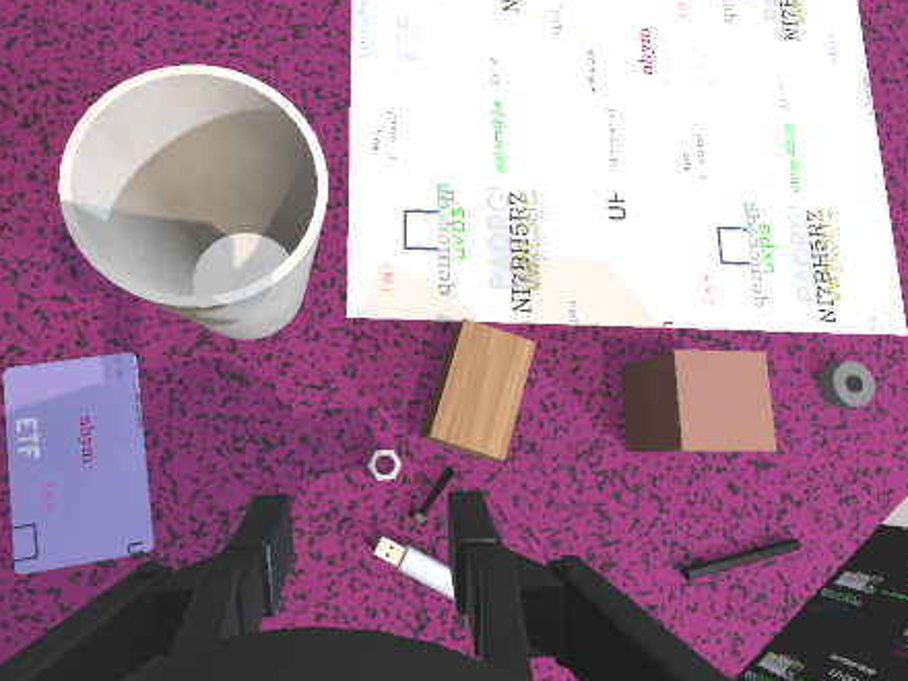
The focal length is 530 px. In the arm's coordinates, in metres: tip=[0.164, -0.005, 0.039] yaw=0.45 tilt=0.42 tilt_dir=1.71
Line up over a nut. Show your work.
Nut: pixel (393, 471)
Spot straight below the gripper: (355, 498)
Offset right in the image ≈ 0.017 m
Offset up in the image ≈ 0.012 m
Image right, in the arm's axes = (cos(yaw), sin(yaw)) = (cos(0.45), sin(0.45)) = (0.900, 0.435)
Image up, in the arm's axes = (-sin(yaw), cos(yaw)) = (-0.435, 0.900)
Move = offset right × image right + offset up × image up = 0.017 × (0.900, 0.435) + 0.012 × (-0.435, 0.900) = (0.010, 0.018) m
Goal = tip + move = (0.164, -0.005) + (0.010, 0.018) = (0.174, 0.013) m
Length of the move = √(0.010² + 0.018²) = 0.021 m
Already lined up (within 0.02 m)? 0.021 ≥ 0.02, so no
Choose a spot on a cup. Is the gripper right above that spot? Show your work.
Cup: pixel (199, 197)
Spot straight below the gripper: (355, 498)
Offset right in the image ≈ -0.062 m
Offset up in the image ≈ 0.122 m
Image right, in the arm's axes = (cos(yaw), sin(yaw)) = (cos(0.45), sin(0.45)) = (0.900, 0.435)
Image up, in the arm's axes = (-sin(yaw), cos(yaw)) = (-0.435, 0.900)
Move = offset right × image right + offset up × image up = -0.062 × (0.900, 0.435) + 0.122 × (-0.435, 0.900) = (-0.109, 0.083) m
Goal = tip + move = (0.164, -0.005) + (-0.109, 0.083) = (0.055, 0.078) m
Length of the move = √((-0.109)² + 0.083²) = 0.137 m
Lined up (within 0.02 m)? 0.137 ≥ 0.02, so no
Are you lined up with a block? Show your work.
Block: pixel (479, 391)
Spot straight below the gripper: (355, 498)
Offset right in the image ≈ 0.052 m
Offset up in the image ≈ 0.045 m
Image right, in the arm's axes = (cos(yaw), sin(yaw)) = (cos(0.45), sin(0.45)) = (0.900, 0.435)
Image up, in the arm's axes = (-sin(yaw), cos(yaw)) = (-0.435, 0.900)
Move = offset right × image right + offset up × image up = 0.052 × (0.900, 0.435) + 0.045 × (-0.435, 0.900) = (0.027, 0.063) m
Goal = tip + move = (0.164, -0.005) + (0.027, 0.063) = (0.191, 0.058) m
Length of the move = √(0.027² + 0.063²) = 0.069 m
Lined up (within 0.02 m)? 0.069 ≥ 0.02, so no
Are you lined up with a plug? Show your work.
Plug: pixel (415, 564)
Spot straight below the gripper: (355, 498)
Offset right in the image ≈ 0.025 m
Offset up in the image ≈ -0.026 m
Image right, in the arm's axes = (cos(yaw), sin(yaw)) = (cos(0.45), sin(0.45)) = (0.900, 0.435)
Image up, in the arm's axes = (-sin(yaw), cos(yaw)) = (-0.435, 0.900)
Move = offset right × image right + offset up × image up = 0.025 × (0.900, 0.435) + (-0.026) × (-0.435, 0.900) = (0.034, -0.013) m
Goal = tip + move = (0.164, -0.005) + (0.034, -0.013) = (0.198, -0.018) m
Length of the move = √(0.034² + (-0.013)²) = 0.036 m
Lined up (within 0.02 m)? 0.036 ≥ 0.02, so no
